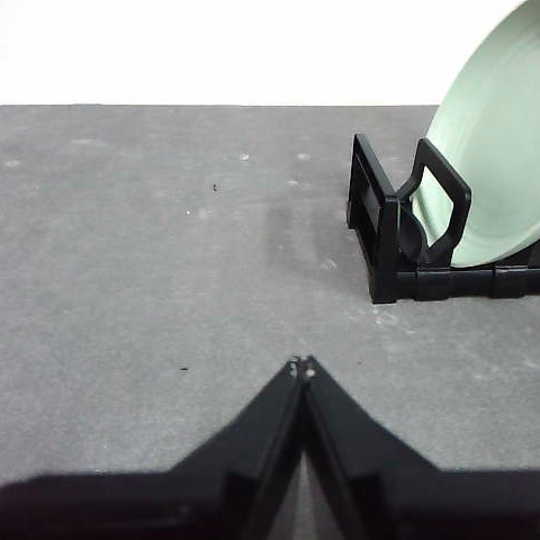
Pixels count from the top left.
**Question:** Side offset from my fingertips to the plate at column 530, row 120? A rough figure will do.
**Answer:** Probably 0.15 m to the right.

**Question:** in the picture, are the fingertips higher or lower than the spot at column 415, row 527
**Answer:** The fingertips are higher in the picture.

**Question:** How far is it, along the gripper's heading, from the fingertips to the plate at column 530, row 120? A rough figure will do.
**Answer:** Close to 0.25 m.

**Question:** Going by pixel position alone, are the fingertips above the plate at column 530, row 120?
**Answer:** No.

